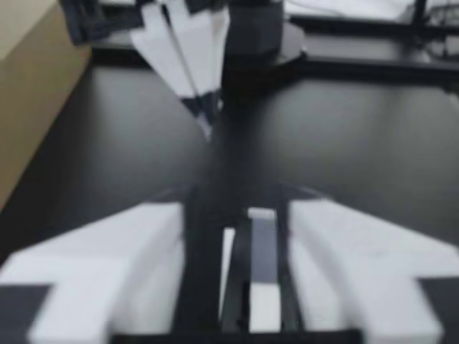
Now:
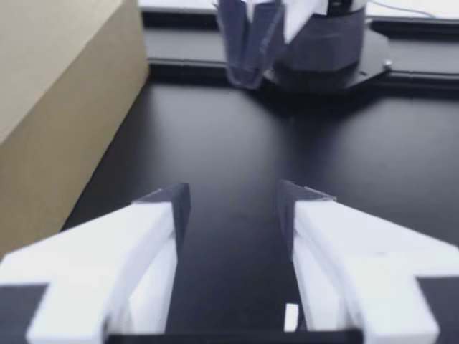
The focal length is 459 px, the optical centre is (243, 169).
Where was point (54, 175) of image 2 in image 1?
[11, 135]
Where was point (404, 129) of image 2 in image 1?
[319, 102]
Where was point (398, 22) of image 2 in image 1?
[312, 19]
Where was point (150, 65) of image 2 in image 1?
[93, 49]
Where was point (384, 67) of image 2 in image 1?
[301, 52]
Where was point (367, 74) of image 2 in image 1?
[287, 58]
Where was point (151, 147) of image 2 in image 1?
[98, 119]
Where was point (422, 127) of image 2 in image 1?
[333, 100]
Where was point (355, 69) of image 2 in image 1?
[276, 53]
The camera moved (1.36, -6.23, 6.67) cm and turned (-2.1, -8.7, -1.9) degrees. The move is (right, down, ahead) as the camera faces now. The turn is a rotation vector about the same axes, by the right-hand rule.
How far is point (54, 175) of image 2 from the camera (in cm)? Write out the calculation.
Same point in image 1: (11, 135)
Lens distortion: small
Corrected for the turn = (11, 135) rotated by (2.1, 8.7, 1.9) degrees = (94, 114)
Shift in y = 114 − 175 = -61 px
Pixels from centre = 114 − 169 = -55 px
Depth = (focal length × move down − pixels from centre × move ahead) ÷ shift = (459 × (-6.23) − (-55) × 6.67) ÷ (-61) = (-2859.57 − (-366.85)) ÷ (-61) = -2492.72 ÷ (-61) = 40.9 cm
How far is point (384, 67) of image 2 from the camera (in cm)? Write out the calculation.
Same point in image 1: (301, 52)
Lens distortion: small
Corrected for the turn = (301, 52) rotated by (2.1, 8.7, 1.9) degrees = (379, 33)
Shift in y = 33 − 67 = -34 px
Pixels from centre = 33 − 169 = -136 px
Depth = (focal length × move down − pixels from centre × move ahead) ÷ shift = (459 × (-6.23) − (-136) × 6.67) ÷ (-34) = (-2859.57 − (-907.12)) ÷ (-34) = -1952.45 ÷ (-34) = 57.4 cm
